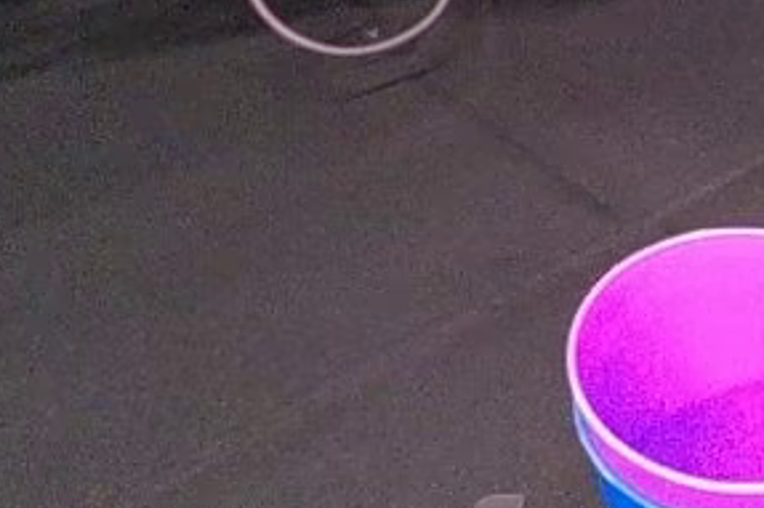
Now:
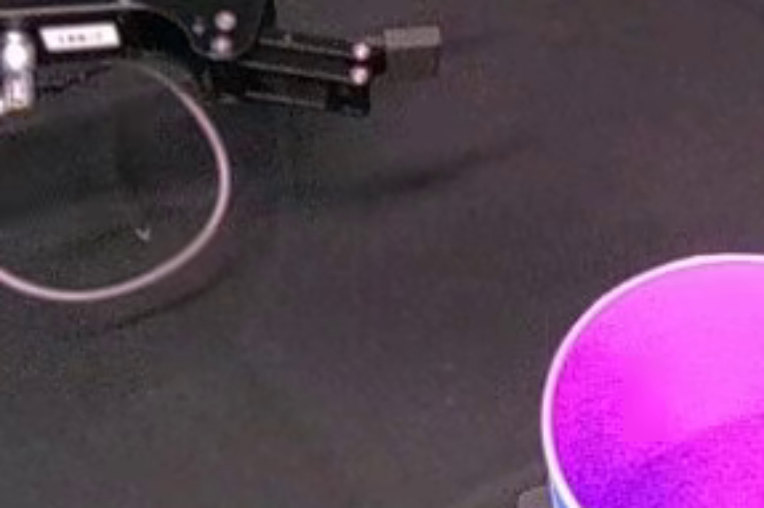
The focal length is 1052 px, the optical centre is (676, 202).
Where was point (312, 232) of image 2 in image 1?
[513, 28]
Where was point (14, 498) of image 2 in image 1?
[307, 204]
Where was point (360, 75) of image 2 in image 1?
out of view
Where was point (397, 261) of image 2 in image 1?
[591, 44]
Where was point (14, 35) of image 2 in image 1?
out of view
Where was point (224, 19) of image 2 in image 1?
out of view
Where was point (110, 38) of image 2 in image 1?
out of view
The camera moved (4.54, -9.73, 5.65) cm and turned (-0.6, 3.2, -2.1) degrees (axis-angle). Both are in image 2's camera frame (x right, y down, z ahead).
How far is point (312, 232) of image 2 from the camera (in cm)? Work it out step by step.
Same point in image 1: (513, 28)
Lens distortion: small
Without the rotation = (513, 28) rotated by (0.6, -3.2, 2.1) degrees = (459, 8)
Shift in y = 8 - 232 = -224 px
Pixels from centre = 8 - 202 = -194 px
Depth = (focal length * move down - pixels from centre * move ahead) / shift = (1052 * (-9.73) - (-194) * 5.65) / (-224) = (-10235.96 - (-1096.1)) / (-224) = -9139.86 / (-224) = 40.8 cm
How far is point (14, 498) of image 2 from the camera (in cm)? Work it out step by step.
Same point in image 1: (307, 204)
Lens distortion: too large to triangulate
Depth by eye: about 31.1 cm
